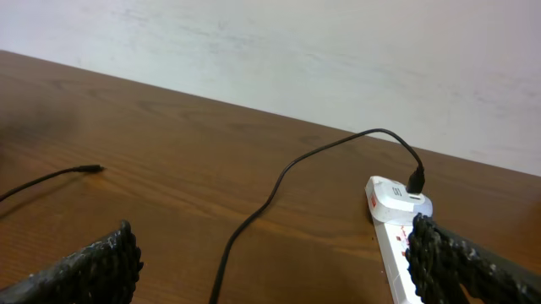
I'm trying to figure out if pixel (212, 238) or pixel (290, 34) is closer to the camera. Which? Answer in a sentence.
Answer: Pixel (212, 238) is closer to the camera.
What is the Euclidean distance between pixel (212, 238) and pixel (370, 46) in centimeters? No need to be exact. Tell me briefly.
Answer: 46 cm or so.
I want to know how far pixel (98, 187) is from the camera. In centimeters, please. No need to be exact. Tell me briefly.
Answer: Depth: 33 cm.
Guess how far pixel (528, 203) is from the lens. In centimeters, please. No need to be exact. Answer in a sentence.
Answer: The depth is 45 cm.
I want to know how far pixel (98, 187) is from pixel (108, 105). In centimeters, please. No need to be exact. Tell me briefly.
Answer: About 24 cm, straight-line.
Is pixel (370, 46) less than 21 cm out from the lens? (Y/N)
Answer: N.
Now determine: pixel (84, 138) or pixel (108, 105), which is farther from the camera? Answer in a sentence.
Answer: That's pixel (108, 105).
